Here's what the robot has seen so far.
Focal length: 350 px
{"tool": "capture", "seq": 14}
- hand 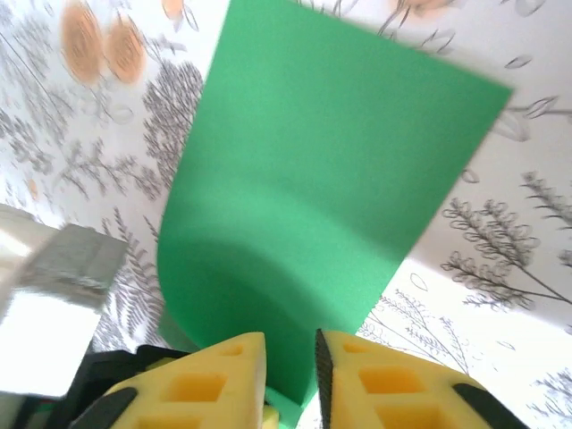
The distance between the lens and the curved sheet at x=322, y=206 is 0.126 meters.
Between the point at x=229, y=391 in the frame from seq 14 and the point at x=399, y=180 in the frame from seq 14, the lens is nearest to the point at x=229, y=391 in the frame from seq 14.
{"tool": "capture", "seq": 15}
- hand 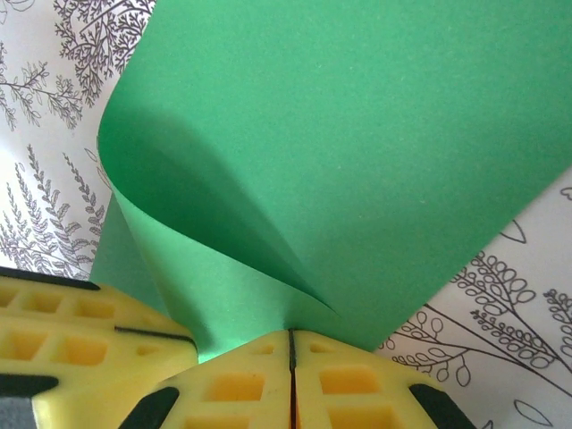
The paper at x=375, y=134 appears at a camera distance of 0.068 meters.
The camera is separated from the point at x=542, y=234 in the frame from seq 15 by 0.058 meters.
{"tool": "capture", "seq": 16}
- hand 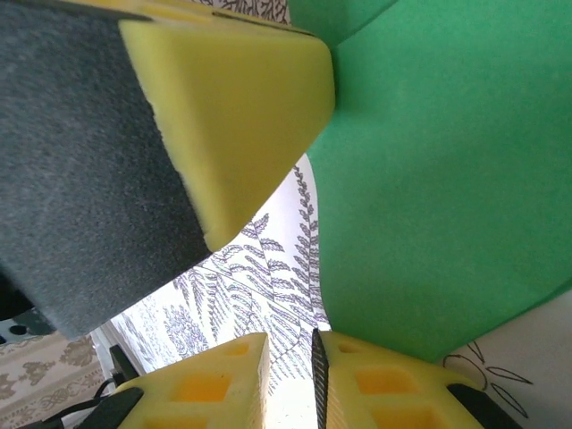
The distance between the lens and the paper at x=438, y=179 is 0.062 meters.
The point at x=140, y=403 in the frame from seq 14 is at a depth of 0.058 meters.
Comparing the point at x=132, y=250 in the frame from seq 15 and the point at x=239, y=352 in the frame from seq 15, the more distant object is the point at x=132, y=250 in the frame from seq 15.
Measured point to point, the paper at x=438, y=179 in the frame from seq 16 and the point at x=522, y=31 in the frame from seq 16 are 0.025 meters apart.
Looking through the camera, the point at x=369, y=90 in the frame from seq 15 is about 0.067 meters away.
